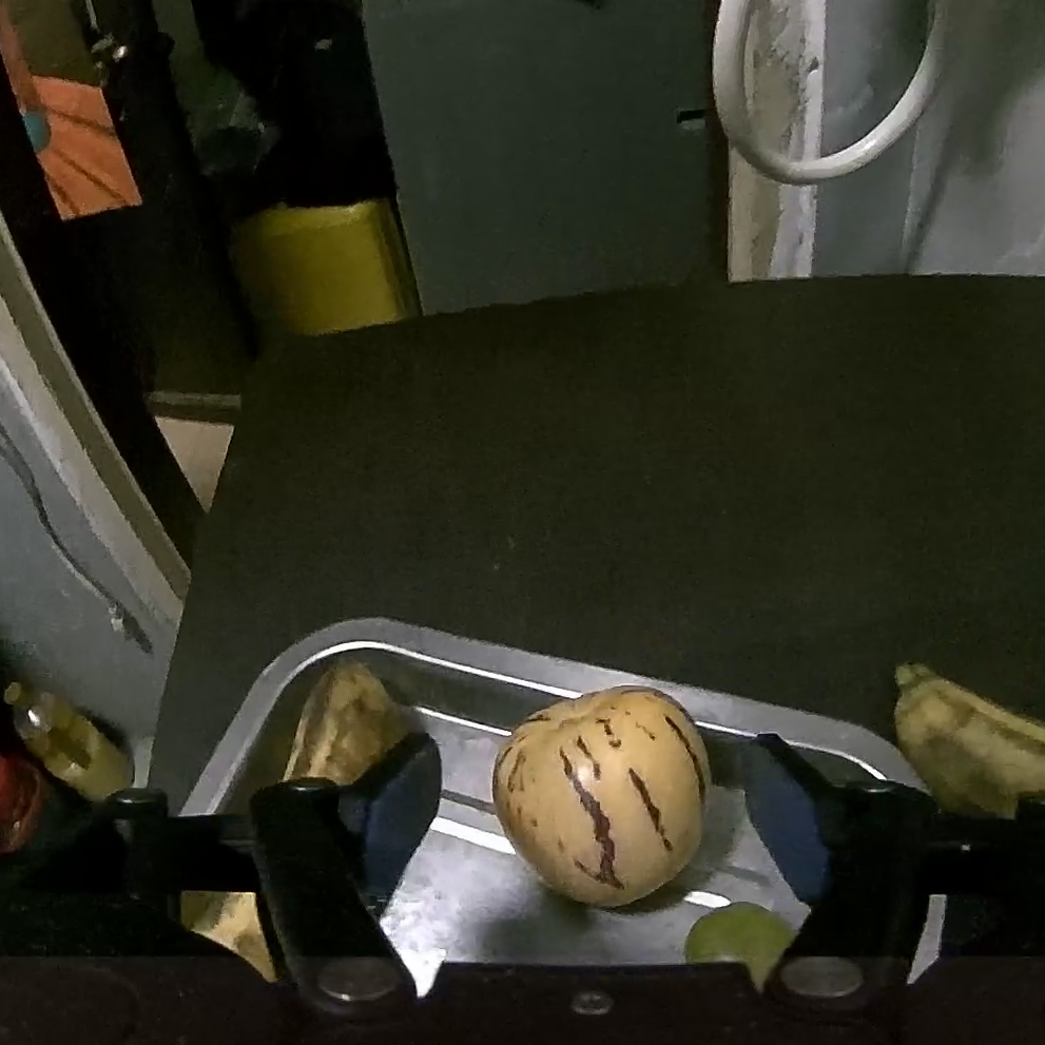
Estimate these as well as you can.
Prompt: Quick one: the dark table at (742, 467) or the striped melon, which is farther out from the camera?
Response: the dark table

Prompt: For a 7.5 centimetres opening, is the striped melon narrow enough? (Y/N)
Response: Y

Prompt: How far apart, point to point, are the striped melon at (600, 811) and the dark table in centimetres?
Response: 17.2 centimetres

